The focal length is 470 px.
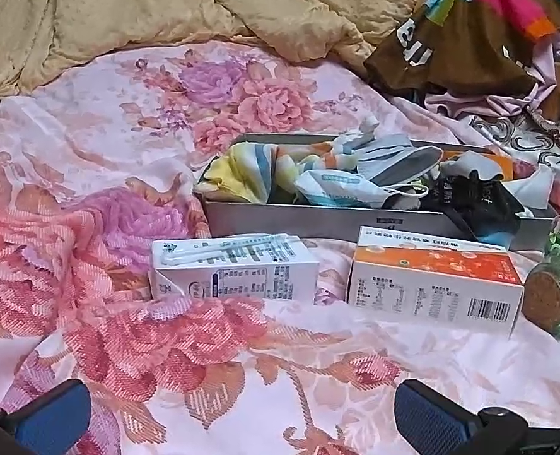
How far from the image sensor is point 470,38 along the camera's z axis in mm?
742

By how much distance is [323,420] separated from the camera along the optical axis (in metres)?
0.21

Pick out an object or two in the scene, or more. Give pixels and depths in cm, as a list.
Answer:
- black cloth (482, 204): 40.4 cm
- white carton (233, 269): 30.8 cm
- orange-and-white box (436, 280): 31.2 cm
- grey tray (300, 217): 41.6 cm
- striped cloth (244, 172): 43.3 cm

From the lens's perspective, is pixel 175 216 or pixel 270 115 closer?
pixel 175 216

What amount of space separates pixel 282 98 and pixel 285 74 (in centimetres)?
7.2

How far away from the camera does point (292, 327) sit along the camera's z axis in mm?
281

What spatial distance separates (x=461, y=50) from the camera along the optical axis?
2.469ft

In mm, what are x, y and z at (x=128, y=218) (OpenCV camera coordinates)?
(-134, -10, 407)

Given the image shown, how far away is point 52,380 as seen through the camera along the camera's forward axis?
0.18m

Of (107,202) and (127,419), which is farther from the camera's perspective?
(107,202)

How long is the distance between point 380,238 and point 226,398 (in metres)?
0.20

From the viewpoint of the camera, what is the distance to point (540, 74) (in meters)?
0.72

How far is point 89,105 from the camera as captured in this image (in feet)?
2.19

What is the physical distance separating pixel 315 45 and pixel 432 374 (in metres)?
0.73

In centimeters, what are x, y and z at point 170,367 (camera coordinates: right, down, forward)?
(-5.5, 7.0, 22.6)

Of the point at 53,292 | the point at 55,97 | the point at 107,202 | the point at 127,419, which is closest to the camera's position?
the point at 127,419

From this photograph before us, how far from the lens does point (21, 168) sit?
0.37 metres

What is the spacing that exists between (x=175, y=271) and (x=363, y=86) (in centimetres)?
66.1
